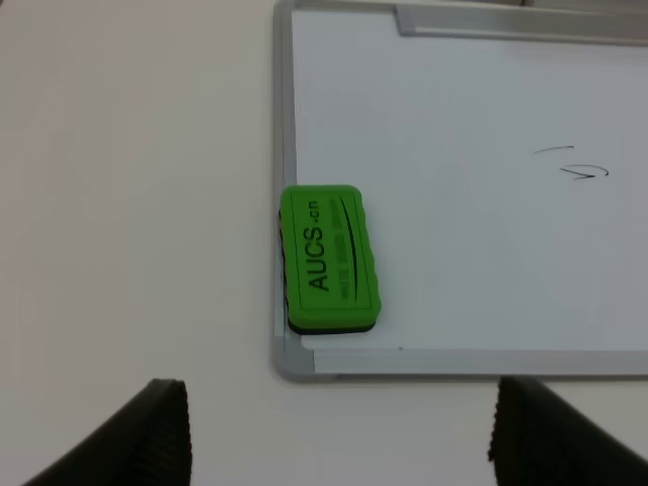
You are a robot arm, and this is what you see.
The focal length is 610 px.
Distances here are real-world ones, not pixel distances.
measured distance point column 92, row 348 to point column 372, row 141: 25.8 cm
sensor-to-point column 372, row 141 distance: 49.0 cm
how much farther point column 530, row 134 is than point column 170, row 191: 7.4 cm
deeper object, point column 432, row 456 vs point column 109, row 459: point column 432, row 456
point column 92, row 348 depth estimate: 36.5 cm
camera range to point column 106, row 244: 40.9 cm
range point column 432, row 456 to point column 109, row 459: 28.8 cm
